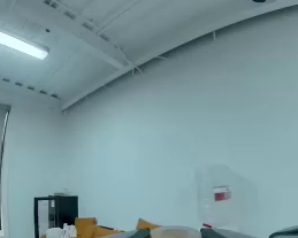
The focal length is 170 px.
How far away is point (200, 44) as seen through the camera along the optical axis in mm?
1956

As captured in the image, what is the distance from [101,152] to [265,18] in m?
2.71

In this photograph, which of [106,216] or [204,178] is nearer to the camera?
[204,178]

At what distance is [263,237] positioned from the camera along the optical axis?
3.230ft

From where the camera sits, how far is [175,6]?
171.0 cm

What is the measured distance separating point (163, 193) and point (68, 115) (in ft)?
9.28

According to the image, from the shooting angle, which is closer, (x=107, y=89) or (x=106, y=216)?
(x=106, y=216)

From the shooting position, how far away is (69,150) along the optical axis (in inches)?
127.09

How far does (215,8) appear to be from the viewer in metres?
1.68

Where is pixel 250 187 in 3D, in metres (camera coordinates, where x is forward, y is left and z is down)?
(1.189, -0.828, 0.554)

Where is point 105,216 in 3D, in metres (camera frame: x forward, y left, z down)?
(2.169, 0.648, 1.346)

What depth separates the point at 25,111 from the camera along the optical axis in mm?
3105

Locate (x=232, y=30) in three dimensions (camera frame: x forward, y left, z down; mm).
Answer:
(1743, -893, -1029)

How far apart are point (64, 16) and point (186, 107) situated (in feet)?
5.52

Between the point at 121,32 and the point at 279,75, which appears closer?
the point at 279,75

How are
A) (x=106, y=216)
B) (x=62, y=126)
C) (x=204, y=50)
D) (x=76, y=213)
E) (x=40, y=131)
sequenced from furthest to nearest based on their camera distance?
(x=62, y=126) → (x=40, y=131) → (x=76, y=213) → (x=106, y=216) → (x=204, y=50)

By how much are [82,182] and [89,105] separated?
1.37 meters

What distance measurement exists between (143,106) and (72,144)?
182.0cm

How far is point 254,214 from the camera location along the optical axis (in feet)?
3.59

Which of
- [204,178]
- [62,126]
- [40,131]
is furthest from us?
[62,126]

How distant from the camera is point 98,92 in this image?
10.119 feet

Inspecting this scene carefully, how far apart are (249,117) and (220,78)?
518mm

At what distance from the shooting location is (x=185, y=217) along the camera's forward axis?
146.3 cm
